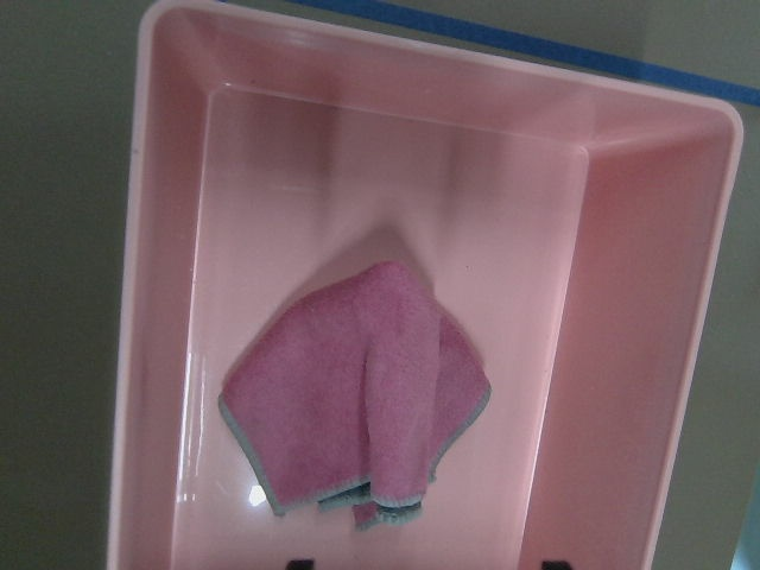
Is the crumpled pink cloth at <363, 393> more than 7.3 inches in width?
no
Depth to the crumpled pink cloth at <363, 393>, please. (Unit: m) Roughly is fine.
Roughly 0.29 metres from the viewpoint.
